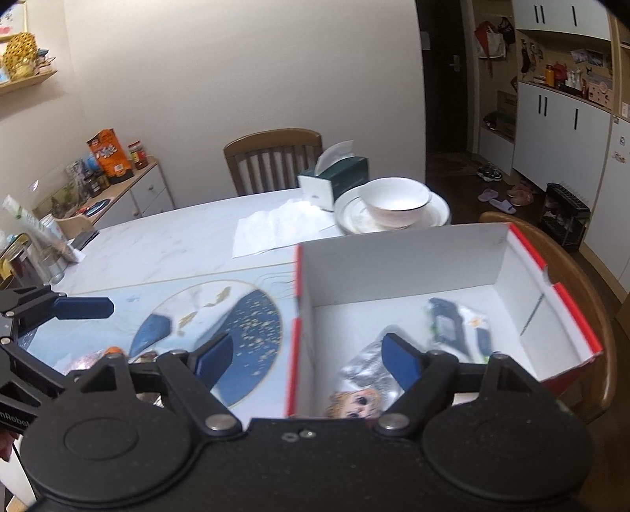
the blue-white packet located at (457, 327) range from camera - 26.8 centimetres
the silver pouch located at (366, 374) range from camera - 29.9 centimetres
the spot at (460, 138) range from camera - 264.6 centimetres
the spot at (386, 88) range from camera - 109.3 centimetres
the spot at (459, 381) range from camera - 8.5 centimetres
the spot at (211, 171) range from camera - 132.7 centimetres
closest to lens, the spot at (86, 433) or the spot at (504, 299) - the spot at (86, 433)
